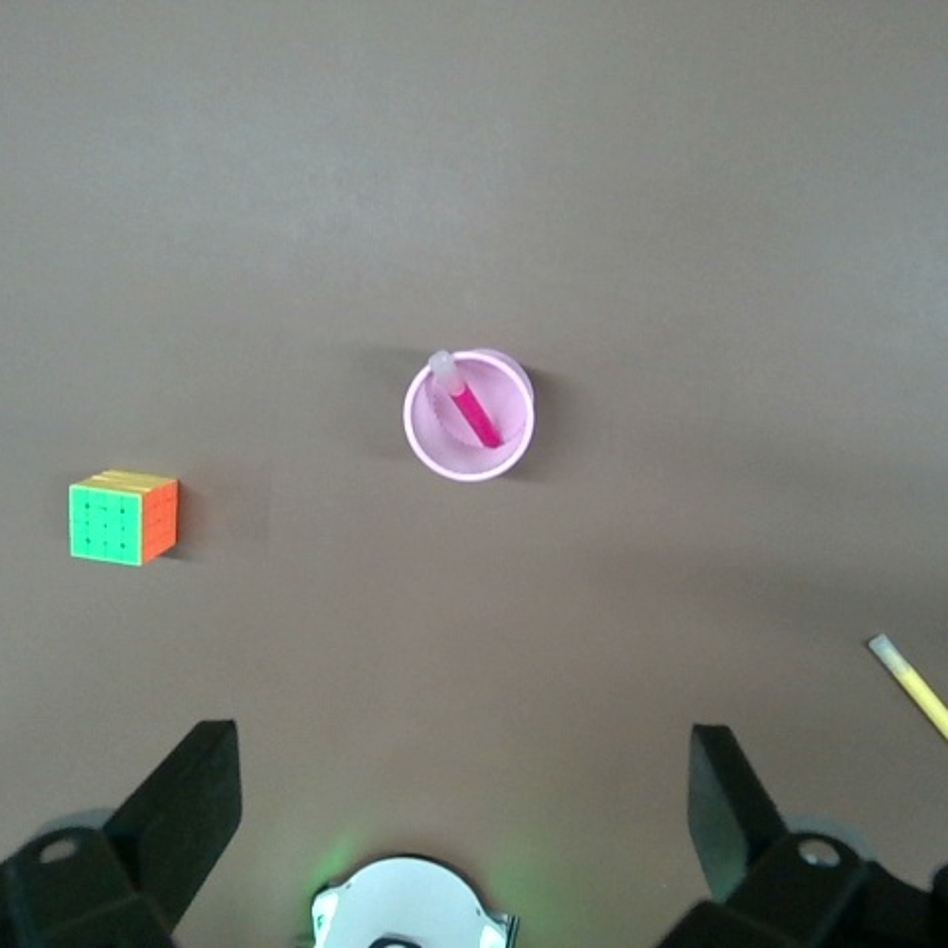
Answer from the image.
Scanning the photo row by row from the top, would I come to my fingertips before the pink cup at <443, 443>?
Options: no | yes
no

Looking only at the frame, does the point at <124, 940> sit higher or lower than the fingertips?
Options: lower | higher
lower

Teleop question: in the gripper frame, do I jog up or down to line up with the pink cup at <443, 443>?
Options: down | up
up

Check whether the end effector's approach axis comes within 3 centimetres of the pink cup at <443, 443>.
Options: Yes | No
No

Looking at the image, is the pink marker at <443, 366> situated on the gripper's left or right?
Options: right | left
left

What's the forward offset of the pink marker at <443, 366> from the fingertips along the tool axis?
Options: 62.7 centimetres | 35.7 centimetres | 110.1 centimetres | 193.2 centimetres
35.7 centimetres

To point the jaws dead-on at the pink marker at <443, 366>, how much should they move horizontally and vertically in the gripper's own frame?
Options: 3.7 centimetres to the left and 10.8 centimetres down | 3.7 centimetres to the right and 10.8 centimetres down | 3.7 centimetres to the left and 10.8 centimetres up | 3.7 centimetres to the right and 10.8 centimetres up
3.7 centimetres to the left and 10.8 centimetres up

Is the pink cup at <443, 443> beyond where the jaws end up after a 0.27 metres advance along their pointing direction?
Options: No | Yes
Yes

